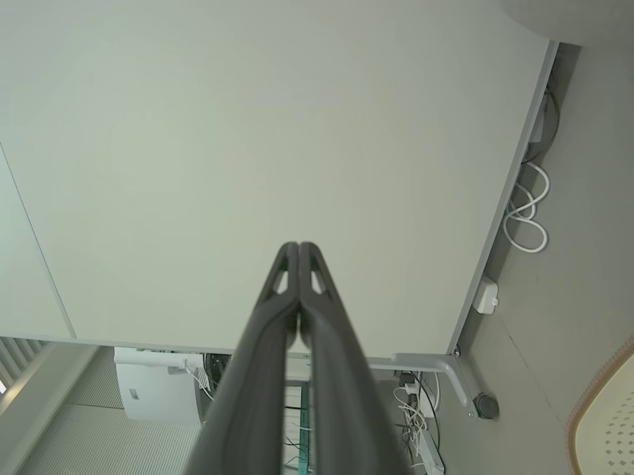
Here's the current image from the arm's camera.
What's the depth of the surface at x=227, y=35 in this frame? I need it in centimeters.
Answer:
58.0 cm
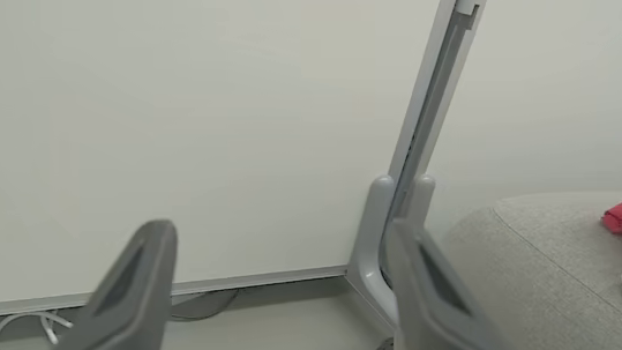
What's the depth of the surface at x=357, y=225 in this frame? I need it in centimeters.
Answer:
88.1 cm
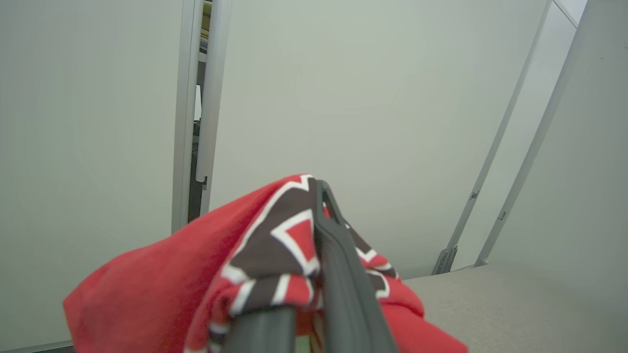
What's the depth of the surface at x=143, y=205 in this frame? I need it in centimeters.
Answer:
49.7 cm
